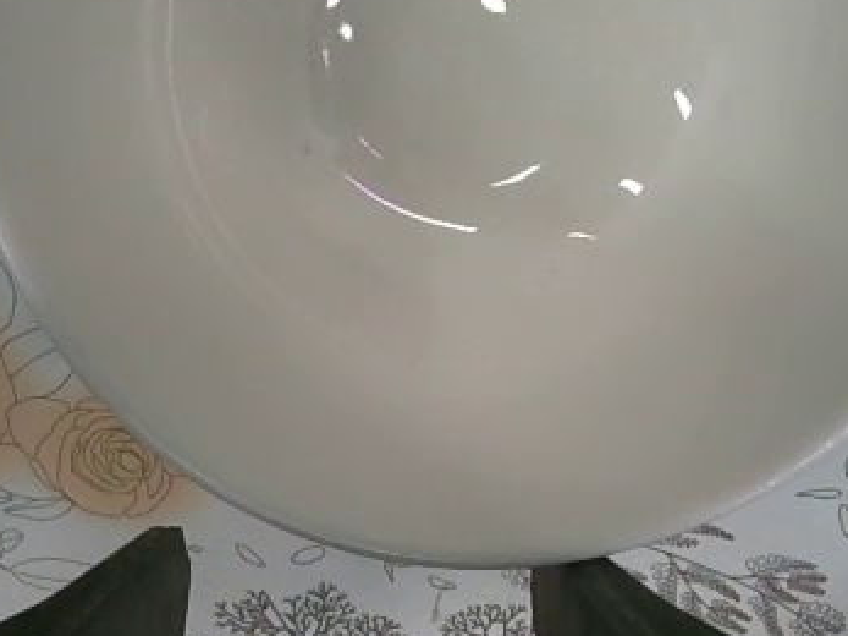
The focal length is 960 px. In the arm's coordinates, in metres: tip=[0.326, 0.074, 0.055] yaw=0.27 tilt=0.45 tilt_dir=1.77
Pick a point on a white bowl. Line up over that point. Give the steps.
White bowl: pixel (492, 192)
Where the gripper would land: (351, 431)
Offset right in the picture ≈ 0.024 m
Offset up in the picture ≈ 0.048 m
Picture right, in the arm's axes = (cos(yaw), sin(yaw)) = (cos(0.27), sin(0.27)) = (0.964, 0.267)
Picture up, in the arm's axes = (-sin(yaw), cos(yaw)) = (-0.267, 0.964)
Move = offset right × picture right + offset up × picture up = 0.024 × (0.964, 0.267) + 0.048 × (-0.267, 0.964) = (0.010, 0.053) m
Goal = tip + move = (0.326, 0.074) + (0.010, 0.053) = (0.336, 0.127) m
Length of the move = √(0.010² + 0.053²) = 0.054 m
Lined up before moving (within 0.02 m)? 0.054 ≥ 0.02, so no
